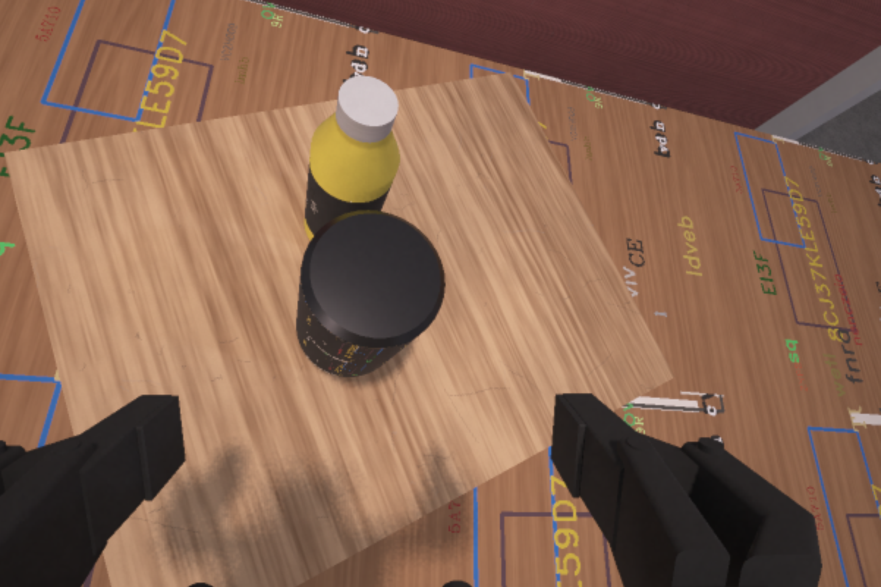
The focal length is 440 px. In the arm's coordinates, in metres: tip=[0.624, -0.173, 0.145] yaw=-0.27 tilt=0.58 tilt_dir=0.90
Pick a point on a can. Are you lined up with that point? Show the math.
Can: at (365, 291)
Where the gripper would land: (320, 436)
Gap right in the picture ≈ 0.010 m
Gap up in the picture ≈ 0.065 m
Picture right, in the arm's axes = (cos(yaw), sin(yaw)) = (cos(-0.27), sin(-0.27)) = (0.964, -0.267)
Picture up, in the arm's axes = (-sin(yaw), cos(yaw)) = (0.267, 0.964)
Move = gap right × picture right + gap up × picture up = 0.010 × (0.964, -0.267) + 0.065 × (0.267, 0.964) = (0.027, 0.060) m
Target = tip + move = (0.624, -0.173) + (0.027, 0.060) = (0.651, -0.113) m
Length of the move = √(0.027² + 0.060²) = 0.066 m
Lined up (within 0.02 m)? 0.066 ≥ 0.02, so no
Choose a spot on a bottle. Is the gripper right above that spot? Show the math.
Bottle: at (352, 154)
Where the gripper would land: (320, 436)
Gap right in the picture ≈ 0.000 m
Gap up in the picture ≈ 0.139 m
Picture right, in the arm's axes = (cos(yaw), sin(yaw)) = (cos(-0.27), sin(-0.27)) = (0.964, -0.267)
Picture up, in the arm's axes = (-sin(yaw), cos(yaw)) = (0.267, 0.964)
Move = gap right × picture right + gap up × picture up = 0.000 × (0.964, -0.267) + 0.139 × (0.267, 0.964) = (0.037, 0.134) m
Target = tip + move = (0.624, -0.173) + (0.037, 0.134) = (0.661, -0.039) m
Length of the move = √(0.037² + 0.134²) = 0.139 m
Lined up (within 0.02 m)? 0.139 ≥ 0.02, so no
